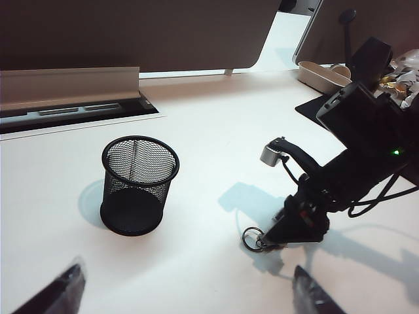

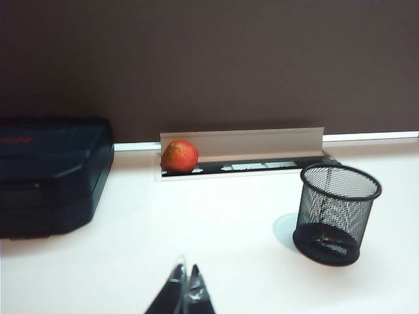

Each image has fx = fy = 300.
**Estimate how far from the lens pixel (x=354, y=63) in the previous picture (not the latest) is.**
Close to 111.8 cm.

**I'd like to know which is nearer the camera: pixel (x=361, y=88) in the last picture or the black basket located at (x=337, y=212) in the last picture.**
Pretty sure it's the black basket located at (x=337, y=212) in the last picture.

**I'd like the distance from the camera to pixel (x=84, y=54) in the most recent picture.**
The camera is 55.2 cm from pixel (x=84, y=54) in the most recent picture.

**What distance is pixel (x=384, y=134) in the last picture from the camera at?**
Close to 78.7 cm.

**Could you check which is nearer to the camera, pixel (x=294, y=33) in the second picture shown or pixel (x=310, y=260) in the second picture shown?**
That would be pixel (x=310, y=260) in the second picture shown.

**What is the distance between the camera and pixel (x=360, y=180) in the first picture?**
I'd say 35.4 cm.

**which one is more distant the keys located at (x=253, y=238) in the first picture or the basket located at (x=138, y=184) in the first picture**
The keys is further away.

